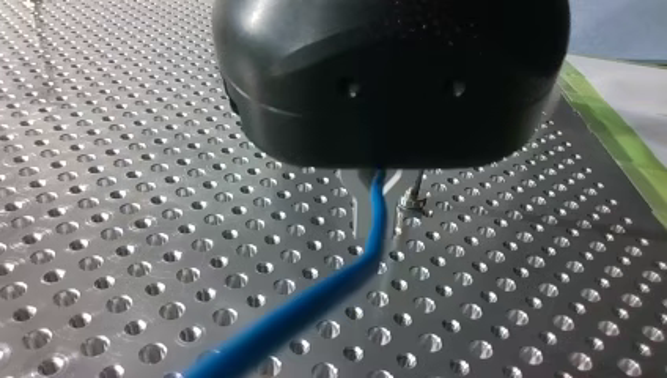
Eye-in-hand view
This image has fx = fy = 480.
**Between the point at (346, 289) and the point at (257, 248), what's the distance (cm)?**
4.6

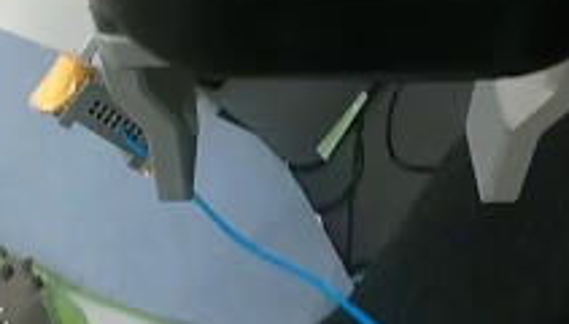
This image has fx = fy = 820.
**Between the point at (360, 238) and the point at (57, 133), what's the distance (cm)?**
46.6

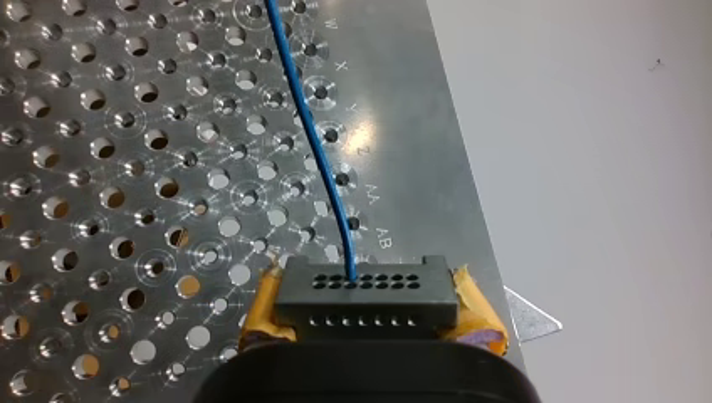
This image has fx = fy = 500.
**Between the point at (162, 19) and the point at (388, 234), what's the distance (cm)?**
13.2

